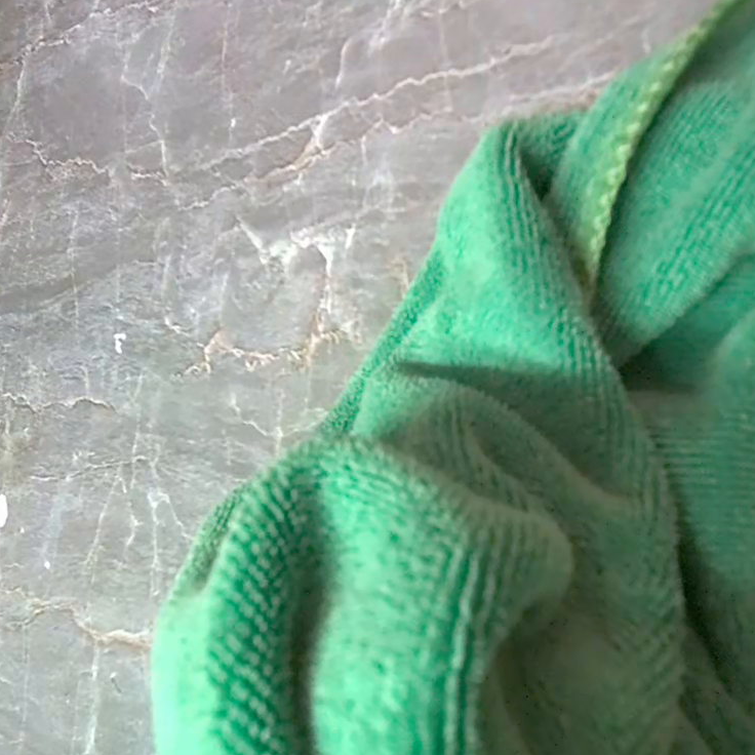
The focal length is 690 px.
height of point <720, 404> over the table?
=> It's 0.020 m up.
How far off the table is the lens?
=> The camera is at 0.126 m.
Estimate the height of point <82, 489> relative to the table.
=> It's 0.000 m up.
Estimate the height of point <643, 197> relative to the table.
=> Its height is 0.021 m.
